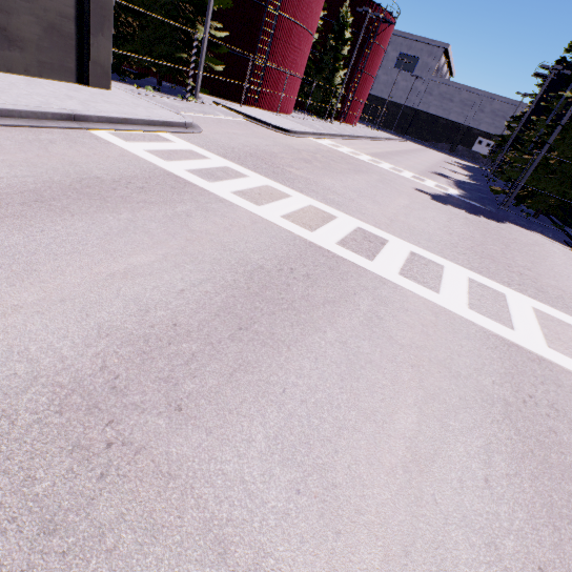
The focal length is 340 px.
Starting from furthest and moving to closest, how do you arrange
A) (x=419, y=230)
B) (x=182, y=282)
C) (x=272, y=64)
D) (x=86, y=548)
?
(x=272, y=64)
(x=419, y=230)
(x=182, y=282)
(x=86, y=548)

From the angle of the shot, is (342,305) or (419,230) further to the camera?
(419,230)

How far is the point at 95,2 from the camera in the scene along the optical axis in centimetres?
1096

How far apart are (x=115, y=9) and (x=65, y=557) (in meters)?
21.8

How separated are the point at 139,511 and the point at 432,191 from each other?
18764 millimetres

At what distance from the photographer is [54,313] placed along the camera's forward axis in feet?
10.6

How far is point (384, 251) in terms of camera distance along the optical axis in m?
7.70

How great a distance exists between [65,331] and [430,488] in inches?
141

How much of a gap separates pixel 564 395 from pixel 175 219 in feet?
21.4

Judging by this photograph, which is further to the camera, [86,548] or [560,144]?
[560,144]

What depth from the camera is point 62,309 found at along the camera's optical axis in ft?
10.8

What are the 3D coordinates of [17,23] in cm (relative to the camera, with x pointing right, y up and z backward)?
(-798, 778, -964)

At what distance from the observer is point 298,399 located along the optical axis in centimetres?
332

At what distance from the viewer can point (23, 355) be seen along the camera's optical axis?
2.74m

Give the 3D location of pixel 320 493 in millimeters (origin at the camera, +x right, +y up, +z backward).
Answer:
(258, -1598, -2604)

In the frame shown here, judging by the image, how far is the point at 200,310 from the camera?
3960 millimetres

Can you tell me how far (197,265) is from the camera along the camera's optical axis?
15.6 ft

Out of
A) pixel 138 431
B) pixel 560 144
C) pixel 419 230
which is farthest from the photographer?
pixel 560 144

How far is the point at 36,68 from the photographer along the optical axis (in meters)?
10.6

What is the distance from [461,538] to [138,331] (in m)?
3.31

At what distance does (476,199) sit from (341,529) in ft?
70.0

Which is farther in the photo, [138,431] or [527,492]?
[527,492]

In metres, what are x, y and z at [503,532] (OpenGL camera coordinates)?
(1.78, -2.02, -2.84)
